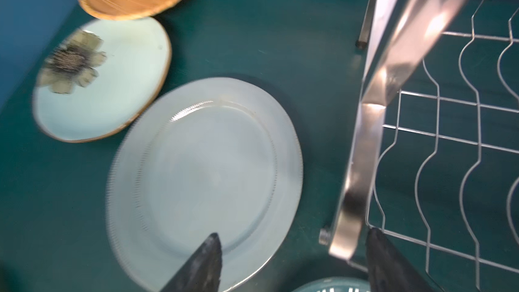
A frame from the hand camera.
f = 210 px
If the image centre were the origin and the x-axis pointed right, would the dish rack at (497, 115)'s x value be negative or positive?
Answer:
Positive
Taking x to grow rightward, would the offset dx = x_object - x_centre for the dish rack at (497, 115) be positive or negative?
Answer:
Positive
